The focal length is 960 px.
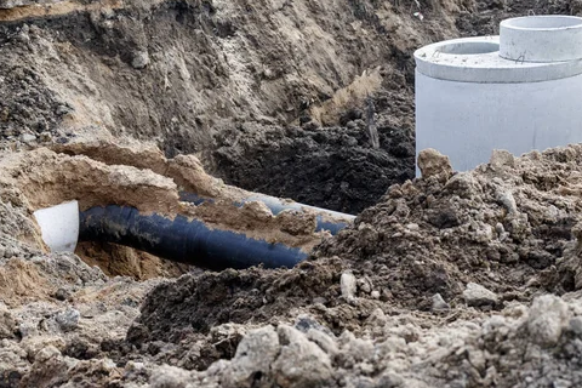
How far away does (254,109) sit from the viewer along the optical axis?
9.85 m

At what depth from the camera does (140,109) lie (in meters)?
8.99

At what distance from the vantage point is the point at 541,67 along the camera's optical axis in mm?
7464

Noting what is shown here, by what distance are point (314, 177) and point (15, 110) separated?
2.94 m

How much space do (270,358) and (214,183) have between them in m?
4.64

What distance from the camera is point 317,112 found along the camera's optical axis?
10472 millimetres

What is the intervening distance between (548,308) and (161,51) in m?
7.01

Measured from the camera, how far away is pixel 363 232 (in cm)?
492

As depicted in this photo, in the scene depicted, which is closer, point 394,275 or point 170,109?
point 394,275

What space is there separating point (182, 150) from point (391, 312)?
17.7 feet

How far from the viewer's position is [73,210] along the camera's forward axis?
7488 mm

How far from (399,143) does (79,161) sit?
363cm

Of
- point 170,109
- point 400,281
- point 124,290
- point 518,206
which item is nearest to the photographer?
point 400,281

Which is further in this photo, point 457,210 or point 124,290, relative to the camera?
point 124,290

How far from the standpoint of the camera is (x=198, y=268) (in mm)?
7613

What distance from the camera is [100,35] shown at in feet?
29.6

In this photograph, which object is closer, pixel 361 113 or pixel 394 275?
pixel 394 275

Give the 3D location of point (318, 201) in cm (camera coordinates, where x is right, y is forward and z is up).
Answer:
(26, 921, -8)

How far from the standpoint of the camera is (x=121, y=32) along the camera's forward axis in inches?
360

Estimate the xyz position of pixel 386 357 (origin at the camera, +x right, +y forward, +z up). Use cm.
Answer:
(31, 307, -52)

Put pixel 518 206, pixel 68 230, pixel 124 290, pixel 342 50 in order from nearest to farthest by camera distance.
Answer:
pixel 518 206 < pixel 124 290 < pixel 68 230 < pixel 342 50

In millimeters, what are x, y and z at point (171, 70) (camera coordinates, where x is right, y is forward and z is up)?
(-1173, 9405, 1208)

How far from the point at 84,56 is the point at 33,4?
0.65 metres
